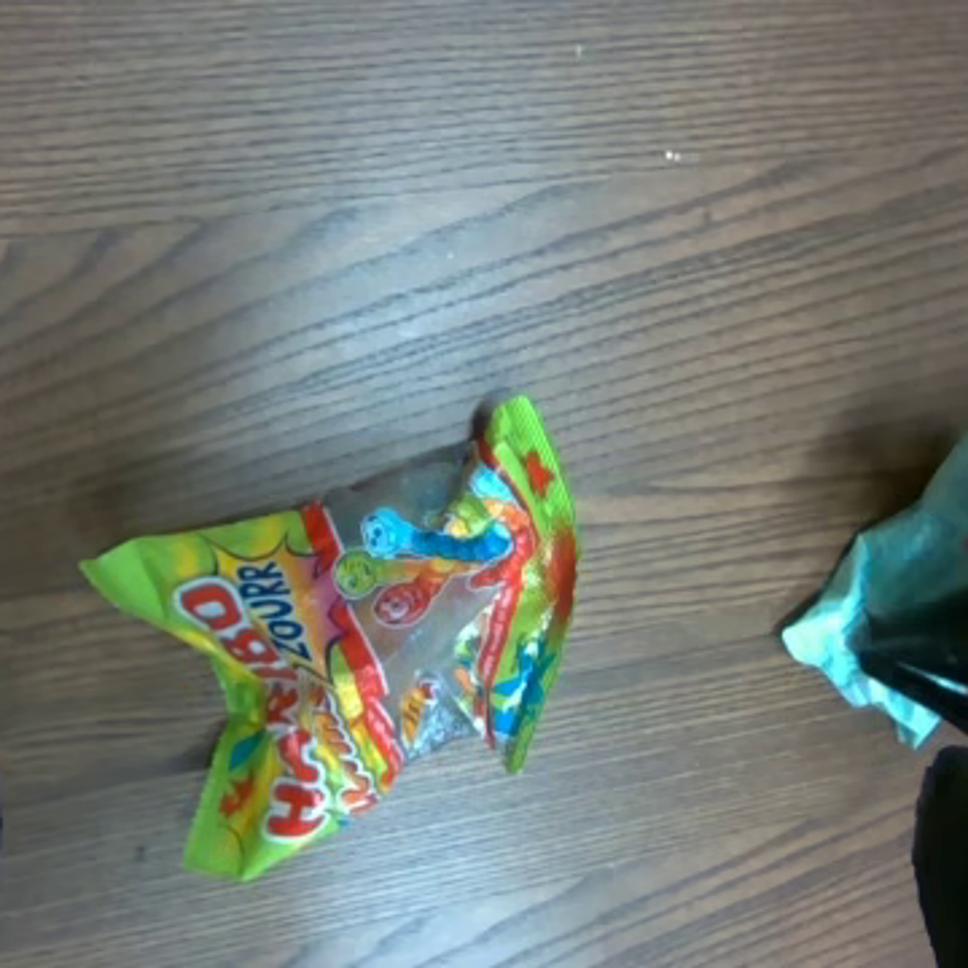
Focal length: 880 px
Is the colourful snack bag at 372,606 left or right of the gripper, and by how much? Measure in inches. 0.9 inches left, roughly.
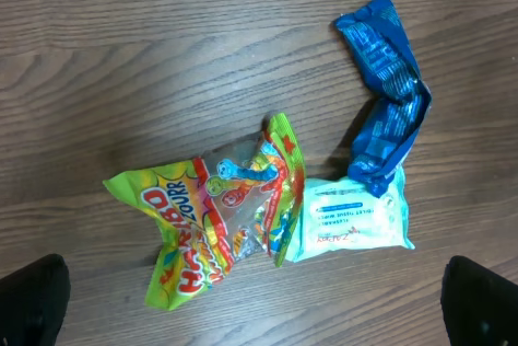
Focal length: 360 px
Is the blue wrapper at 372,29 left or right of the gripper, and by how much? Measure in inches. 4.3 inches right, roughly.
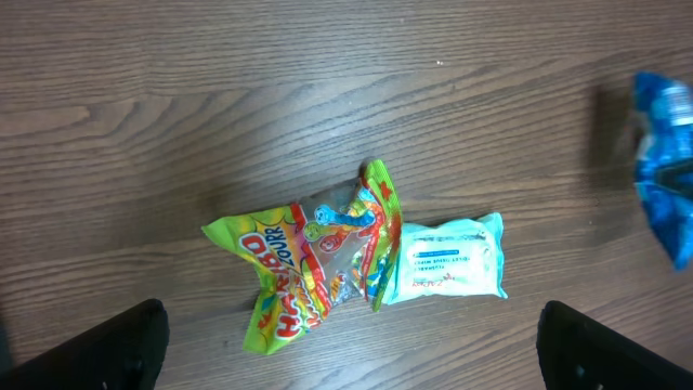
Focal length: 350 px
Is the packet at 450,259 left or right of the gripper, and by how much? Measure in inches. 3.8 inches right, roughly.
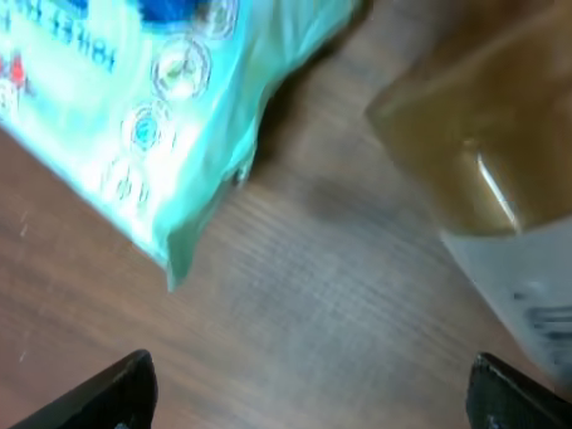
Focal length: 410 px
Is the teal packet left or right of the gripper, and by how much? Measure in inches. 1.7 inches left, roughly.
